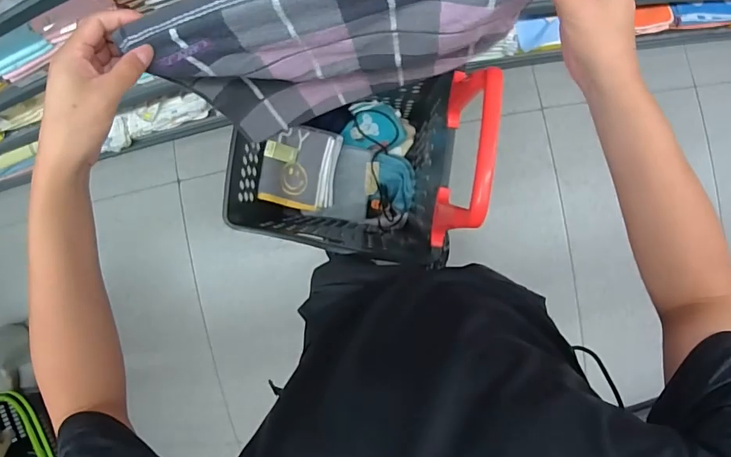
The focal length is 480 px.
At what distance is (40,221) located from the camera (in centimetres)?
30.0

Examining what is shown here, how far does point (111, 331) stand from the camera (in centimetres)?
36.9

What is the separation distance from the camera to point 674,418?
270 mm

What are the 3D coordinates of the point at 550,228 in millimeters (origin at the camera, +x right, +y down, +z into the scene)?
(619, 5, 1537)

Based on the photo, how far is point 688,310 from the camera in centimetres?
34.5

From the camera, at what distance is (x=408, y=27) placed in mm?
414

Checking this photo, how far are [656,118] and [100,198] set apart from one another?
1.969 meters

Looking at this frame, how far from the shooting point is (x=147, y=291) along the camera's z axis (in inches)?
68.84

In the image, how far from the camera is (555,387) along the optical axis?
0.298 m

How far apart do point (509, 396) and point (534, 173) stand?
1350mm

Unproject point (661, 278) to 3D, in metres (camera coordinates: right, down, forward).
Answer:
(0.253, 0.047, 0.357)

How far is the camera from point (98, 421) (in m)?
0.326

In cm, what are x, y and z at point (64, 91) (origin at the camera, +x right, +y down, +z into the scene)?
(-21.8, -9.3, 28.7)

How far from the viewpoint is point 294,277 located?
1.589 meters
